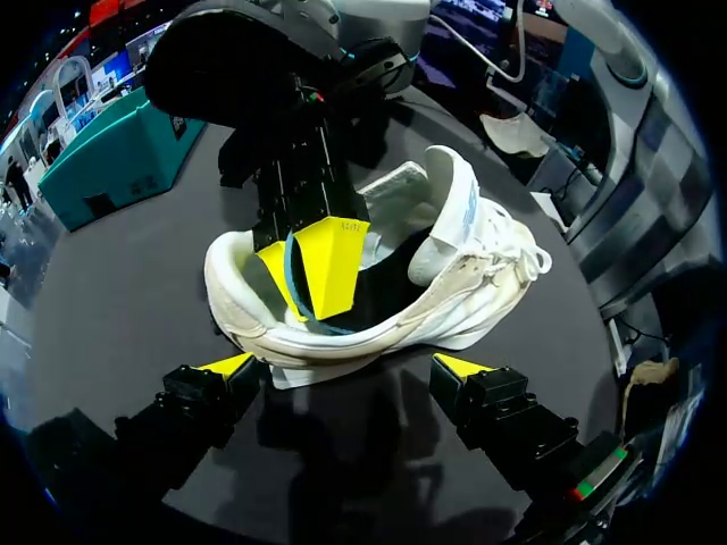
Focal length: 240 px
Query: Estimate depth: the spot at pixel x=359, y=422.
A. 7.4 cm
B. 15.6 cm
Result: B
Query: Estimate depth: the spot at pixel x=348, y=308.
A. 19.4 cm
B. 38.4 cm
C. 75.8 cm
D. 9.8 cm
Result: D
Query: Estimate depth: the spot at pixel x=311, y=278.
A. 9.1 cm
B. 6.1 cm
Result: A
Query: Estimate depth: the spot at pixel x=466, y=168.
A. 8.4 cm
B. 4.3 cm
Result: A
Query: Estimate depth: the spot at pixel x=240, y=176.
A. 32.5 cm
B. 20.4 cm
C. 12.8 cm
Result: C
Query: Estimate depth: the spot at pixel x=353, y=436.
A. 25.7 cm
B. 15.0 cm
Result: B
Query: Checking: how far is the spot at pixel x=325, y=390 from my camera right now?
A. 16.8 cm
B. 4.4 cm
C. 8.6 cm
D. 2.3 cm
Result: A
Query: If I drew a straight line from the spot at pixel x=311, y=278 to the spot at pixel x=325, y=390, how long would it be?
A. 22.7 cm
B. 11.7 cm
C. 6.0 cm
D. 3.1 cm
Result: B
